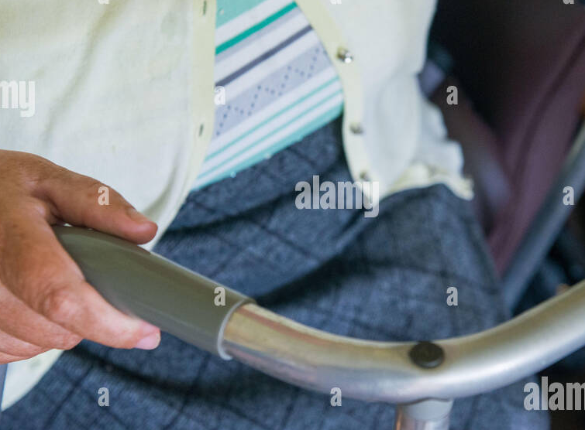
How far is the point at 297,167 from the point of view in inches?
28.9

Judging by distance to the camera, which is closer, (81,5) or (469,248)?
(81,5)

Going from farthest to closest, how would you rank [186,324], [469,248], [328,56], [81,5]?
1. [469,248]
2. [328,56]
3. [81,5]
4. [186,324]

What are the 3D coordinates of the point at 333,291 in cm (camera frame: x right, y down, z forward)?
(4, 7, 75)

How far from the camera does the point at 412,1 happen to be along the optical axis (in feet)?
2.45

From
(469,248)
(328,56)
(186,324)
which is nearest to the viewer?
(186,324)

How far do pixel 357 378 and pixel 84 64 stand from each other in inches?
13.1

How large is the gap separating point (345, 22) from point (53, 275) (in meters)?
0.37

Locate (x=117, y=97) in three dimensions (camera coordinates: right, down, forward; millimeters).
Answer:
(-125, -85, 613)

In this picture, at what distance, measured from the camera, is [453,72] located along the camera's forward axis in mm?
977

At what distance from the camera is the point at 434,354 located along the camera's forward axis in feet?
1.22

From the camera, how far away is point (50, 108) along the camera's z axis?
1.95ft

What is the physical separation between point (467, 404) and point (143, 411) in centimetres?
27

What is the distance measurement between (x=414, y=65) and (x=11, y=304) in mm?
494

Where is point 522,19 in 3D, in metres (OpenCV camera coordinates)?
(0.24, -0.20, 0.86)

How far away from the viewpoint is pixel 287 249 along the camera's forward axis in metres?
0.74

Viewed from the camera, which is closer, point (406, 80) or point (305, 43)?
point (305, 43)

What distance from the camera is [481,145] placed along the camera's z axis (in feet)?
3.04

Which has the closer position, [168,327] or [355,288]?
[168,327]

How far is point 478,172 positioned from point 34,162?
575 millimetres

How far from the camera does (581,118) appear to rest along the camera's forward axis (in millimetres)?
1419

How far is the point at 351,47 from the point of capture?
2.30 feet

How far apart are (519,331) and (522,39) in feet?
1.85
